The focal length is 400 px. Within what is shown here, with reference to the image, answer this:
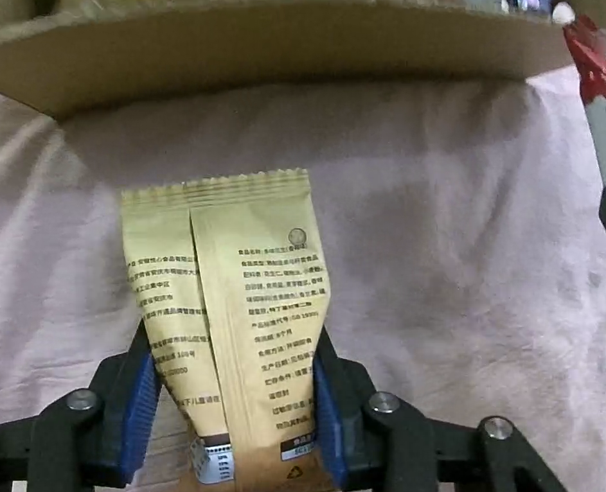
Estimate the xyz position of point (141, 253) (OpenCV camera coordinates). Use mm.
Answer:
(-44, 2, 102)

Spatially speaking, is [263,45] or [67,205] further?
[67,205]

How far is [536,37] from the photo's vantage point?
0.385 ft

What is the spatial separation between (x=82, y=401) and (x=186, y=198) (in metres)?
0.065

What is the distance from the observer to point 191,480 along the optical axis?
0.300 ft

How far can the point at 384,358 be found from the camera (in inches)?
5.88

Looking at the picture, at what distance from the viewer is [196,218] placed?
0.362 feet

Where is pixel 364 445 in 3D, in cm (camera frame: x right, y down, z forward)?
(1.5, 4.2, 7.7)

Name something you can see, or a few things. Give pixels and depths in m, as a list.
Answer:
- cardboard box [261, 52]: 0.121 m
- tan snack packet [239, 303]: 0.103 m

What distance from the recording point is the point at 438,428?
0.082 metres

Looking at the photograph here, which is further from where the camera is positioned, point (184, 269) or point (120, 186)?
point (120, 186)

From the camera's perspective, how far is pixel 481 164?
0.181 m

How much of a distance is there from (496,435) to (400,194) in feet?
0.376

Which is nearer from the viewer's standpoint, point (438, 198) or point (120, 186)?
point (120, 186)

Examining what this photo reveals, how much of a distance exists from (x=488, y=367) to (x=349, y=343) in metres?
0.068

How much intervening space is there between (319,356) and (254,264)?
0.030 meters

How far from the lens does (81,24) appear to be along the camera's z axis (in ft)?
0.245

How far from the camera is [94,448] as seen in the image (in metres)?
0.064
